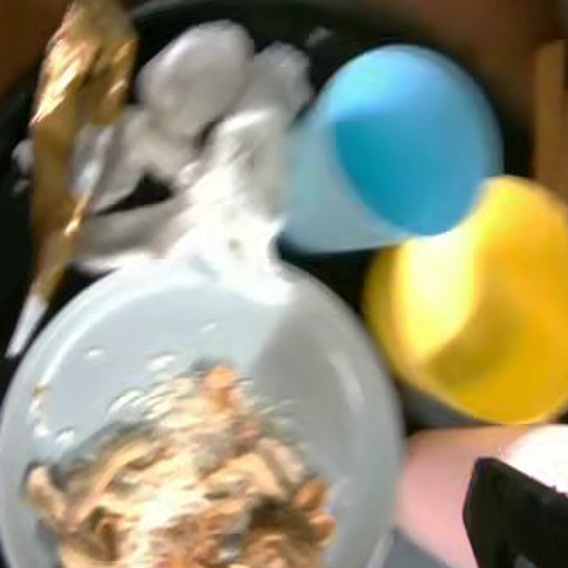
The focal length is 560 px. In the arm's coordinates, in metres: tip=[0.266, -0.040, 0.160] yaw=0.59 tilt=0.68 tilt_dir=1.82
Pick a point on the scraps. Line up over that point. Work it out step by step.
Scraps: pixel (184, 489)
Spot straight below the gripper: (104, 432)
Gap right in the image ≈ 0.036 m
Gap up in the image ≈ -0.025 m
Image right, in the arm's axes = (cos(yaw), sin(yaw)) = (cos(0.59), sin(0.59)) = (0.831, 0.556)
Image up, in the arm's axes = (-sin(yaw), cos(yaw)) = (-0.556, 0.831)
Move = gap right * image right + gap up * image up = 0.036 * (0.831, 0.556) + (-0.025) * (-0.556, 0.831) = (0.044, -0.001) m
New position = tip + move = (0.266, -0.040) + (0.044, -0.001) = (0.310, -0.041) m
Distance to move = sqrt(0.044^2 + (-0.001)^2) = 0.044 m
Lined up to begin with (within 0.02 m)? 0.044 >= 0.02, so no
